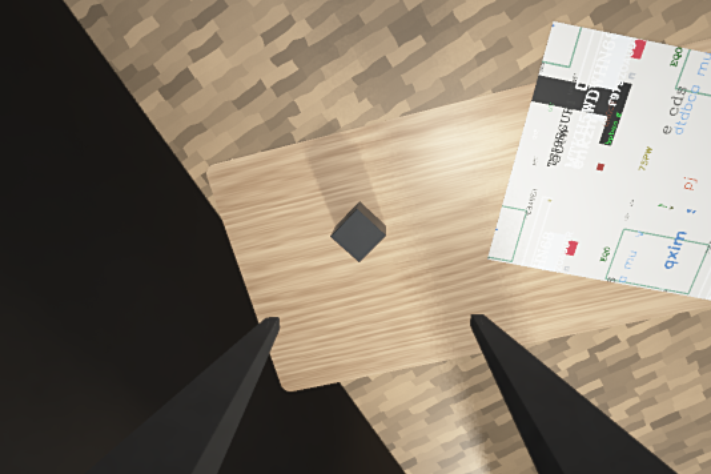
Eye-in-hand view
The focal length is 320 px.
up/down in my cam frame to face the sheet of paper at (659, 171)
up
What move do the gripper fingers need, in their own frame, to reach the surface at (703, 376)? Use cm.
right: 34 / down: 16 / forward: 15
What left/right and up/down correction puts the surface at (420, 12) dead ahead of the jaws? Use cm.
right: 4 / up: 18
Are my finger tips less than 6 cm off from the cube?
No.
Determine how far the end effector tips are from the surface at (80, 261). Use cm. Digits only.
32
